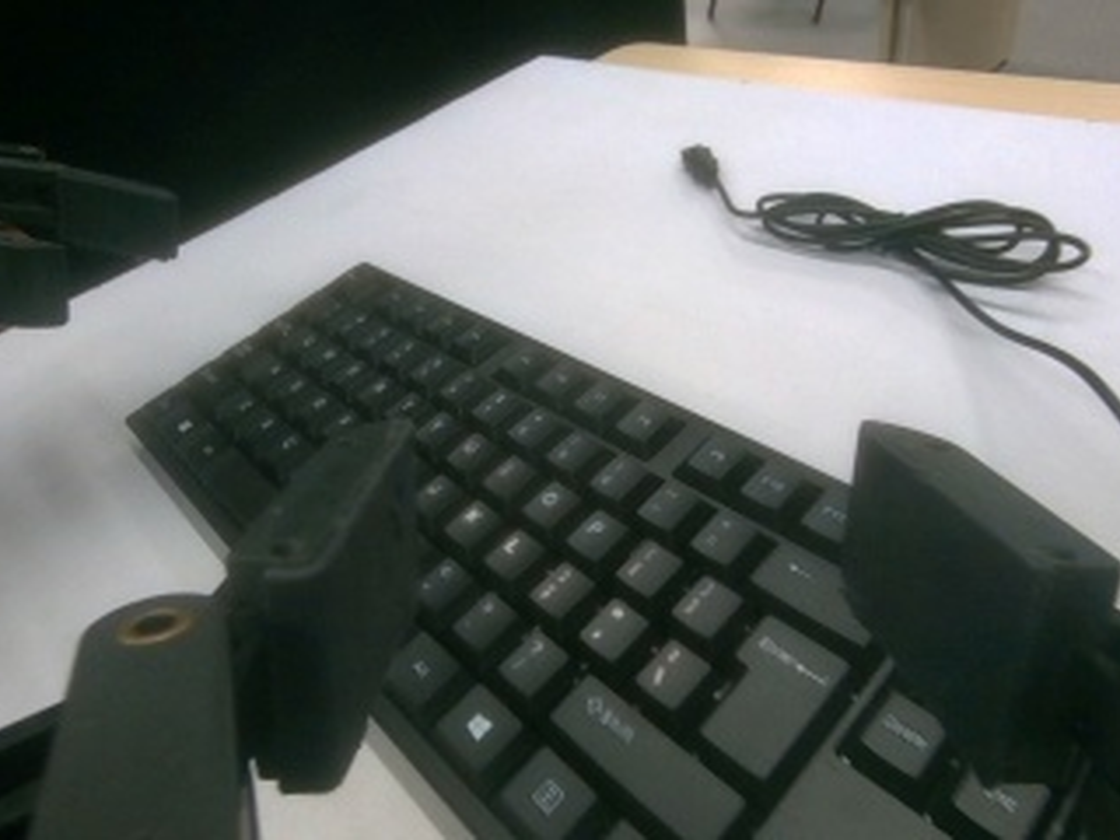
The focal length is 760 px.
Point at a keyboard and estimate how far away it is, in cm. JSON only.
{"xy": [642, 691], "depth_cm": 17.5}
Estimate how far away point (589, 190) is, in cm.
41.6
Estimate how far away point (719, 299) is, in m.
0.317
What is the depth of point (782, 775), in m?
0.156
